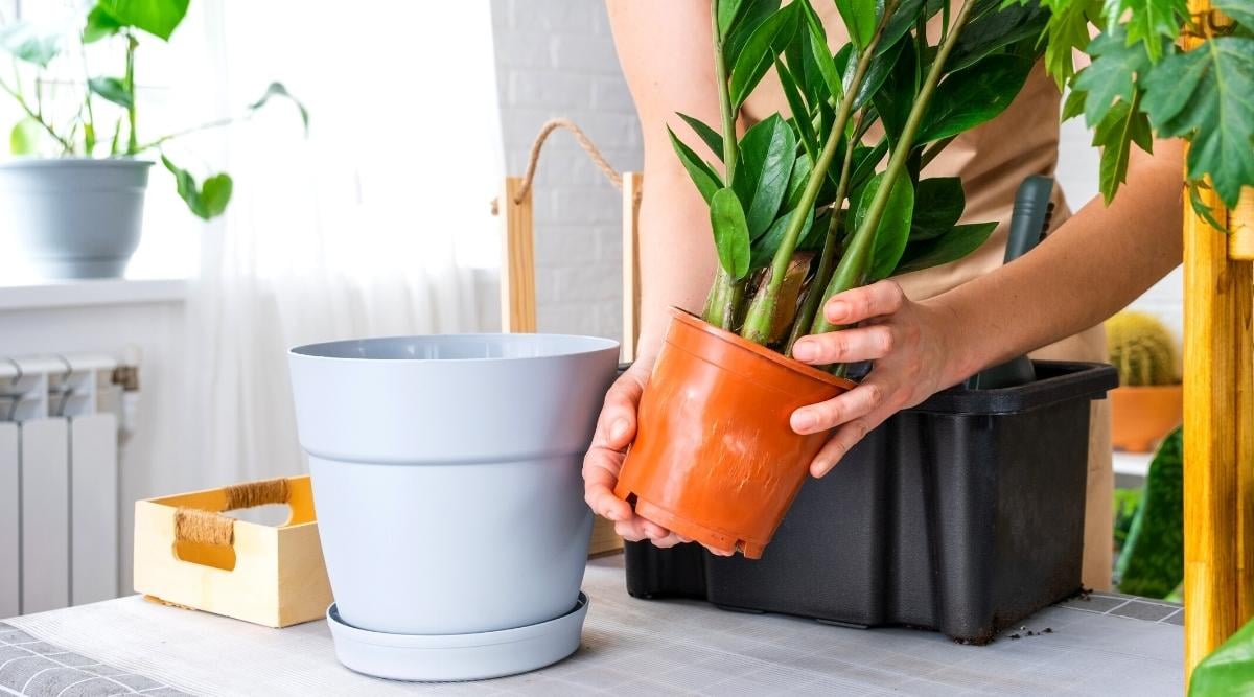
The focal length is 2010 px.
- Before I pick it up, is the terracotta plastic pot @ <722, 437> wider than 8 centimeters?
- Yes
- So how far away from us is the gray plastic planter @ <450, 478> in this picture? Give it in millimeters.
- The gray plastic planter @ <450, 478> sits about 1408 millimeters away.
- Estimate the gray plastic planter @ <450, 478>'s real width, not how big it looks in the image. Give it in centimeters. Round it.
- About 25 centimeters, judging by the image.
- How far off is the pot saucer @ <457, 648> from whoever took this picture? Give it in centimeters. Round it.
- The depth is 143 centimeters.
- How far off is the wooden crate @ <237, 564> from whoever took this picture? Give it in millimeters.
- Approximately 1602 millimeters.
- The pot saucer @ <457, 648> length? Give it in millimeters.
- Estimated 173 millimeters.
